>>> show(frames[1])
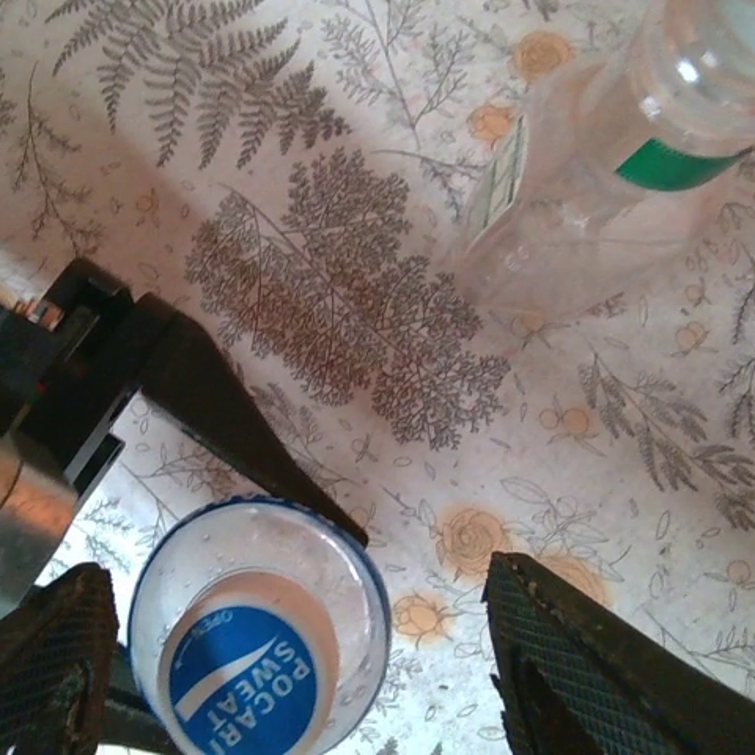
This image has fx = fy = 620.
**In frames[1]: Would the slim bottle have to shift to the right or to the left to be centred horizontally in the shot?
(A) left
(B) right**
(A)

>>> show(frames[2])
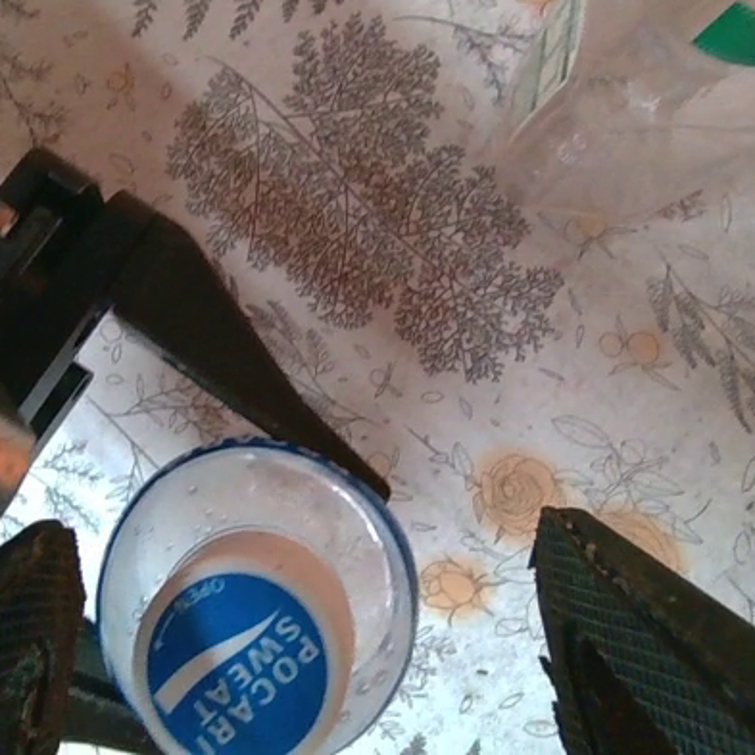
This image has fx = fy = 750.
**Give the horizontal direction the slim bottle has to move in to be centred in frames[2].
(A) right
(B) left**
(B)

